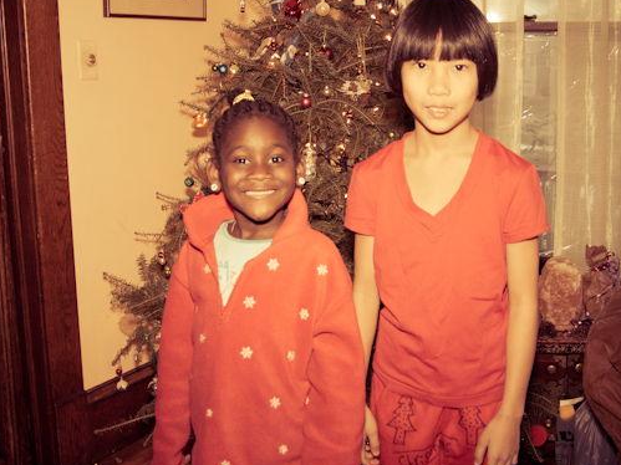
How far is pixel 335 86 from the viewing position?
190 cm

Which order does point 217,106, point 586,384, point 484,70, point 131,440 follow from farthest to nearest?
point 131,440, point 217,106, point 586,384, point 484,70

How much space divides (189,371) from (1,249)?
1149 mm

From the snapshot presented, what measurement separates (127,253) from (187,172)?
0.43m

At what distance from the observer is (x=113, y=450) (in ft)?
8.06

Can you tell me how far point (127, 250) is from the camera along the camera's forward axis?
2438mm

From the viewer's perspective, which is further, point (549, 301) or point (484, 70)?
point (549, 301)

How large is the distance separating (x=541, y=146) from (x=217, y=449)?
1995mm

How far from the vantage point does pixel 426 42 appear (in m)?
1.16

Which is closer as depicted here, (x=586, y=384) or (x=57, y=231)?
(x=586, y=384)

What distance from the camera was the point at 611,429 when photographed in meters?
1.61

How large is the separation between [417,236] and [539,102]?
164 cm

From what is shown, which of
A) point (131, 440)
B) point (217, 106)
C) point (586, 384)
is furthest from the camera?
point (131, 440)

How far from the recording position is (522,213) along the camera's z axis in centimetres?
118

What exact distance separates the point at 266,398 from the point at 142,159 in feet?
4.96

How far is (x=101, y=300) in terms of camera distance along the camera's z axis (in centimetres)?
235

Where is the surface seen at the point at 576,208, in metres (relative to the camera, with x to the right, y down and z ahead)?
(1.11, -0.10, 2.51)

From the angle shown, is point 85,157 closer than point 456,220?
No

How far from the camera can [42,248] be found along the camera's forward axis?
2100mm

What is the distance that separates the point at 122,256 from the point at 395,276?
1474 mm

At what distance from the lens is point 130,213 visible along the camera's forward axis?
2429 mm

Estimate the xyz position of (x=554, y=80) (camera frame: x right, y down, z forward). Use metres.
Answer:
(1.02, -0.64, 2.52)

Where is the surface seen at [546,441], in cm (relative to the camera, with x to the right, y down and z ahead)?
(90, 80, 230)
